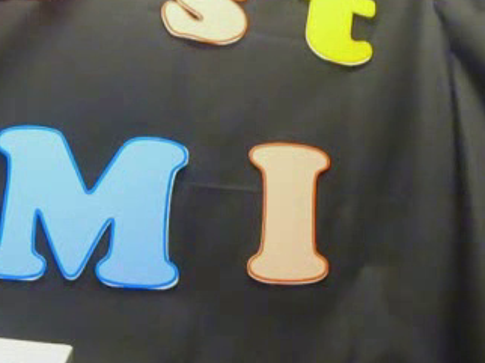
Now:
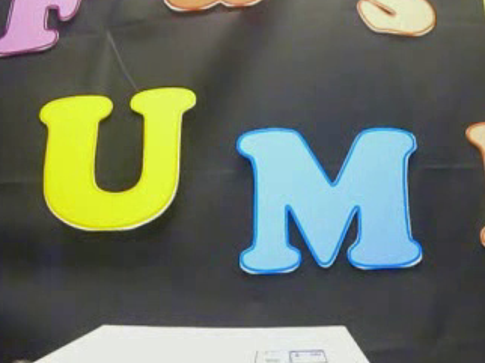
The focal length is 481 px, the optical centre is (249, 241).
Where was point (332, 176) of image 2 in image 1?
[89, 184]
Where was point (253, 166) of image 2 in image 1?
[9, 164]
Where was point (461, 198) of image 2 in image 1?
[231, 221]
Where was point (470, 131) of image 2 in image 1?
[255, 152]
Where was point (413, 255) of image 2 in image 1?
[167, 277]
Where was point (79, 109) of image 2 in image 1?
out of view
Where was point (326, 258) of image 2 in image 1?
[72, 270]
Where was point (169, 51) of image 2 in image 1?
out of view
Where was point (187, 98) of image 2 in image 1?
out of view
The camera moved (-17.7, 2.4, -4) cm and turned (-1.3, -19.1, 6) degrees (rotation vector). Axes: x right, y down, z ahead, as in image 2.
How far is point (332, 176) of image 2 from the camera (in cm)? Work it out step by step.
Same point in image 1: (89, 184)
Lens distortion: too large to triangulate
Depth ≈ 89.9 cm
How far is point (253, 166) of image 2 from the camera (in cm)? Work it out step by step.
Same point in image 1: (9, 164)
Lens distortion: too large to triangulate
Depth ≈ 90.5 cm
